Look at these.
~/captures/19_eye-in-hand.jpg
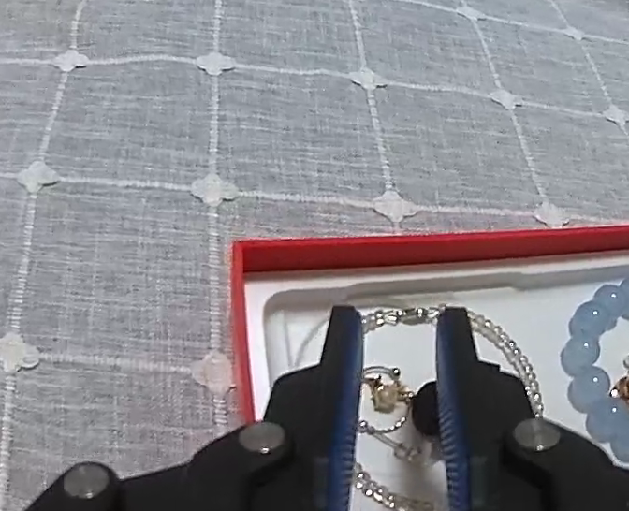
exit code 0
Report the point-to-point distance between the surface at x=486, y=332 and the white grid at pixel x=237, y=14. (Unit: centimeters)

20.0cm

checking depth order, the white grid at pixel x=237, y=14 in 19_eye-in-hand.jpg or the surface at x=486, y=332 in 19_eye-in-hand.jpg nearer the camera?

The surface at x=486, y=332 in 19_eye-in-hand.jpg

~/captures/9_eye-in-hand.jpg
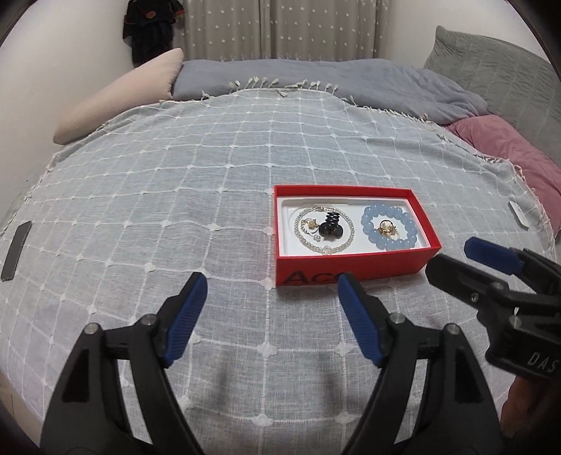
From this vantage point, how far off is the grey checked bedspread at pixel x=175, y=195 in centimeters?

31.0cm

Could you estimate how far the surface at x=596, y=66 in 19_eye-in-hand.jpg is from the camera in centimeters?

30.2cm

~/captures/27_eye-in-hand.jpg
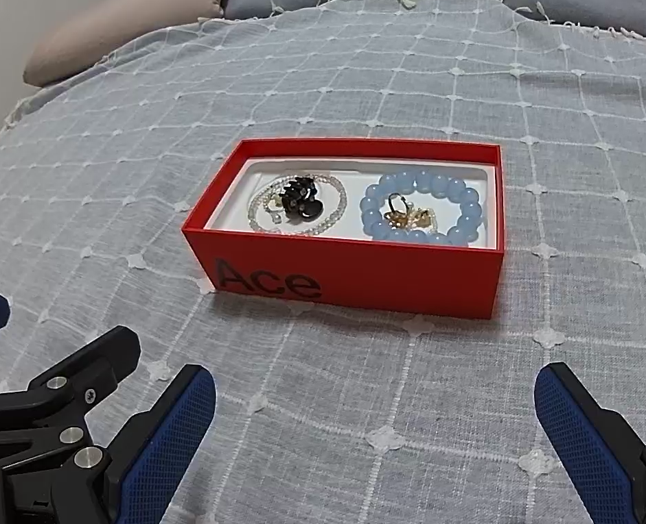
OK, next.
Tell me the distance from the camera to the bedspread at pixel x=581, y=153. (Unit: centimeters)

31.0cm

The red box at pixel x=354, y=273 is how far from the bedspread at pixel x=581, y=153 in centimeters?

24.4cm

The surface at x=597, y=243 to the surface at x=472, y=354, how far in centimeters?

12.6cm

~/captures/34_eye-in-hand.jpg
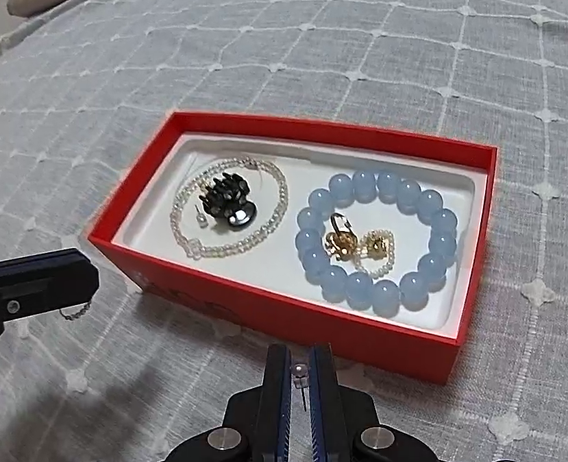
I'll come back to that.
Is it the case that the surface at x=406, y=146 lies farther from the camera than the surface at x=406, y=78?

No

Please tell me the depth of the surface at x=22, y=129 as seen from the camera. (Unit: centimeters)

43.5cm

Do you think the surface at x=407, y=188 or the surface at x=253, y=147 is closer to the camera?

The surface at x=407, y=188

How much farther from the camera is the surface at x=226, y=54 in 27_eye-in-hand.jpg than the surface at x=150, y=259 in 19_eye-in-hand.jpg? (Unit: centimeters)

43.9cm

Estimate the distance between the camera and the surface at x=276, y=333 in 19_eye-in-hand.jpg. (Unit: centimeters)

15.5cm

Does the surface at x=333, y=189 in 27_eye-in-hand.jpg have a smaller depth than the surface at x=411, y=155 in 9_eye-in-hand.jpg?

Yes

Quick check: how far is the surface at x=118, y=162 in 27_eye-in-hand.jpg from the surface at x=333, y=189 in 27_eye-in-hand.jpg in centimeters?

30.9cm

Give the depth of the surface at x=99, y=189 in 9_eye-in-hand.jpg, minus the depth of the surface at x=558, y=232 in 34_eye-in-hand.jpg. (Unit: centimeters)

13.7cm

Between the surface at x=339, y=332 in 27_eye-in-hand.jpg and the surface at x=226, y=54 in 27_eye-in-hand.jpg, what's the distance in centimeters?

58.5cm

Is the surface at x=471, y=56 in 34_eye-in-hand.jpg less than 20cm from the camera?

No

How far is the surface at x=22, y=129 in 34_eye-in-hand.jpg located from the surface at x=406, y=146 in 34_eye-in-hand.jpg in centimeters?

45.8cm

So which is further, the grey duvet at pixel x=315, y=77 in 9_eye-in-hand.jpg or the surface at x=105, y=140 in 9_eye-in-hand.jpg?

The grey duvet at pixel x=315, y=77 in 9_eye-in-hand.jpg

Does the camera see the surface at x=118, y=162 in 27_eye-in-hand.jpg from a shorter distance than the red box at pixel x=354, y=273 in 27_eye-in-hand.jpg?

No

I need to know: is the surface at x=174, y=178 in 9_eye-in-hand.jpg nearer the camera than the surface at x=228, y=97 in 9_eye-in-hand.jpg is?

Yes

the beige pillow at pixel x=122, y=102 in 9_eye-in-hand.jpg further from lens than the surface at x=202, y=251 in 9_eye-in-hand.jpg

Yes

